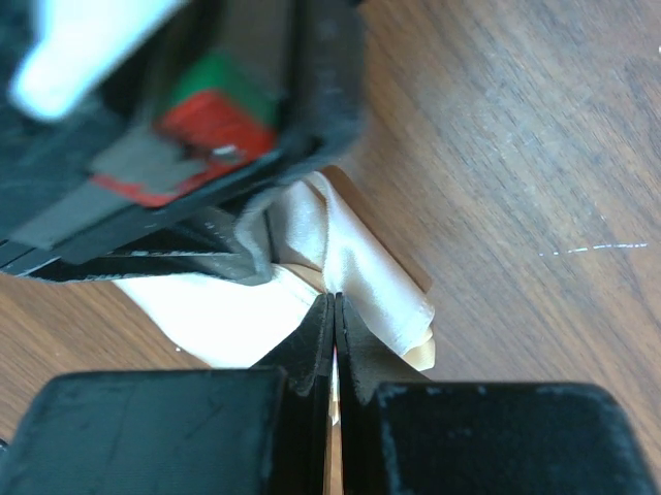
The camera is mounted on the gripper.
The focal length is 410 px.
Along the viewing direction, how far away is the spot at pixel [392, 175], in centimeters?
=> 15.3 centimetres
Camera-to-spot at pixel [531, 228] range, in centimeters?
=> 15.3 centimetres
In this image, which is closer: the spot at pixel [16, 356] or the spot at pixel [61, 185]?
=> The spot at pixel [61, 185]
What's the distance from my viewpoint to the spot at pixel [596, 138], in centimeters?
=> 13.8 centimetres
From where this photo was taken, how far away is the spot at pixel [434, 267], in centimeters?
=> 16.5 centimetres
